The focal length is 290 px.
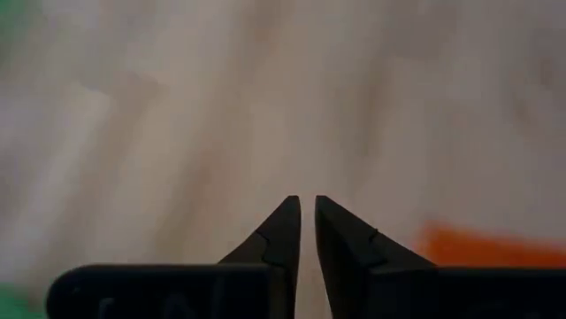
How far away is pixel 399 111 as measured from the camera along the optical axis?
0.822 ft

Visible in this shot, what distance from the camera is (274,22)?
0.289 meters

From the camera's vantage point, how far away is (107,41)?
292 mm

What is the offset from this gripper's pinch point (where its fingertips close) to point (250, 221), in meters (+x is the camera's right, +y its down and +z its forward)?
(-0.037, 0.028, 0.116)

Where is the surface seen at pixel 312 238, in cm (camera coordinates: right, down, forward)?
(2.1, 5.8, 21.9)

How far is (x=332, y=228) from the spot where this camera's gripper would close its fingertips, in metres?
0.029

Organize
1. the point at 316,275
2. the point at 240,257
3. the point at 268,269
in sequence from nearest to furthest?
the point at 268,269 → the point at 240,257 → the point at 316,275

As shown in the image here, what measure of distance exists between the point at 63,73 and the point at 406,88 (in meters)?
0.332

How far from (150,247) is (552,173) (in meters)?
0.324

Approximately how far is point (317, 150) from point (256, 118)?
0.061 m

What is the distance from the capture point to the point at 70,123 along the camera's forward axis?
263 mm

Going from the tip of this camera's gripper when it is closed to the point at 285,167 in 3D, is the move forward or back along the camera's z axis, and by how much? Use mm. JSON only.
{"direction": "forward", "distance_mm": 129}

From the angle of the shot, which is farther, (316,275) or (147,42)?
(147,42)

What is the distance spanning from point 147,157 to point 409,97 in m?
0.237

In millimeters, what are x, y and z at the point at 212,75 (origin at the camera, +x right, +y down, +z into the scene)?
(-69, -82, 272)

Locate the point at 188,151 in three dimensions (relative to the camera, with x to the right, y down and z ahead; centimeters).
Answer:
(-8.3, -1.0, 24.8)

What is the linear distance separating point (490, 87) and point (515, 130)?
4.4 cm

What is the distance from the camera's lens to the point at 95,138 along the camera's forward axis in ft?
0.842

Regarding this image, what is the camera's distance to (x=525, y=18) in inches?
10.92

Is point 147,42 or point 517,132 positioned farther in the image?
point 147,42

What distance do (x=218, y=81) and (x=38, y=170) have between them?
176 mm

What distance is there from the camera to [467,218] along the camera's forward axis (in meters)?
0.218

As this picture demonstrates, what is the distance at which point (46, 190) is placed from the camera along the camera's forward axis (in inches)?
9.56

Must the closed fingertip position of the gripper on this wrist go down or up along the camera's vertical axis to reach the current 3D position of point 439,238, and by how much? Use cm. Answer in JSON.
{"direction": "down", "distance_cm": 3.8}

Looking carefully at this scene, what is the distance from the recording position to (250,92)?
0.866 ft

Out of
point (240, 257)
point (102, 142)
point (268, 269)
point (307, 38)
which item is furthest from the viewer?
point (307, 38)

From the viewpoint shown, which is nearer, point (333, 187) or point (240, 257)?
point (240, 257)
